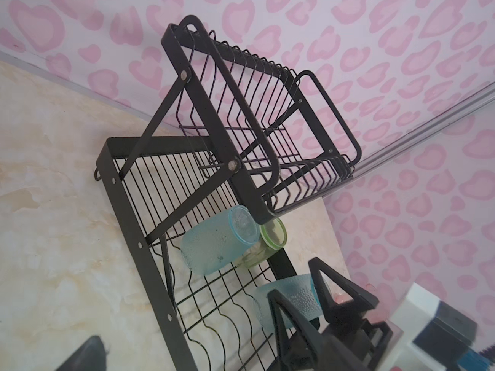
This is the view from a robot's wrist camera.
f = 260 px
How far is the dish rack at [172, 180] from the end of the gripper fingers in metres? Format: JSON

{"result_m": 0.416}

